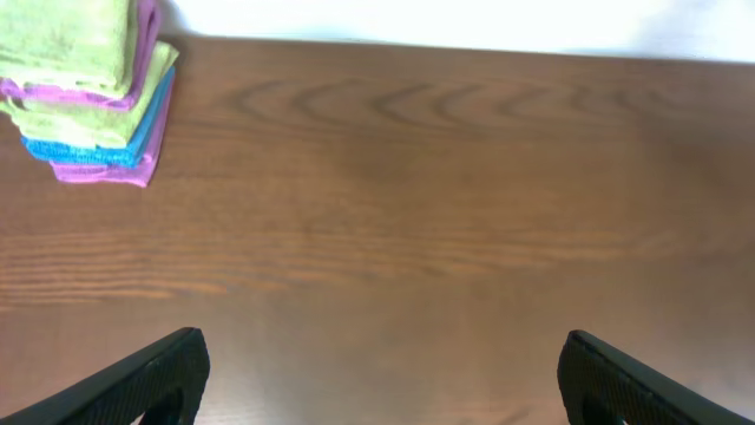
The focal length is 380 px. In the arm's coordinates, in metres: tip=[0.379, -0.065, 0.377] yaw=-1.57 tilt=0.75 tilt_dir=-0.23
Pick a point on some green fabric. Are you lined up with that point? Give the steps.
Green fabric: at (83, 125)
Spot straight below the gripper: (309, 325)
Error right in the image ≈ -0.244 m
Error up in the image ≈ 0.195 m
Image right, in the arm's axes = (cos(yaw), sin(yaw)) = (cos(-1.57), sin(-1.57)) = (0.001, -1.000)
Image up, in the arm's axes = (-sin(yaw), cos(yaw)) = (1.000, 0.001)
Move = error right × image right + error up × image up = -0.244 × (0.001, -1.000) + 0.195 × (1.000, 0.001) = (0.195, 0.244) m
Goal = tip + move = (0.379, -0.065) + (0.195, 0.244) = (0.574, 0.179) m
Length of the move = √(0.195² + 0.244²) = 0.312 m
Lined up (within 0.02 m)? 0.312 ≥ 0.02, so no
